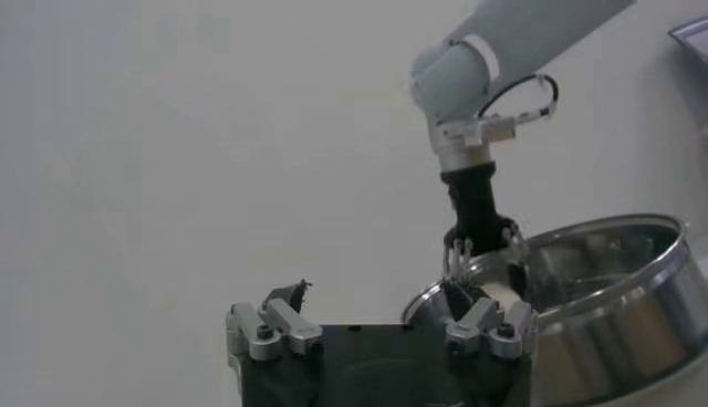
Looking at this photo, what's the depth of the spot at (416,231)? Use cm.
73.8 centimeters
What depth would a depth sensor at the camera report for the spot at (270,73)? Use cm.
72.1 centimeters
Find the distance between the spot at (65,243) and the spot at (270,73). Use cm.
48.8 centimeters
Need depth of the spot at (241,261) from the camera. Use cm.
68.9 centimeters
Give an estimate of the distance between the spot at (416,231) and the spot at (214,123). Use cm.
45.0 centimeters
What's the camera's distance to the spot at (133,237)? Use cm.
66.4 centimeters
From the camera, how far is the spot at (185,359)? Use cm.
66.5 centimeters
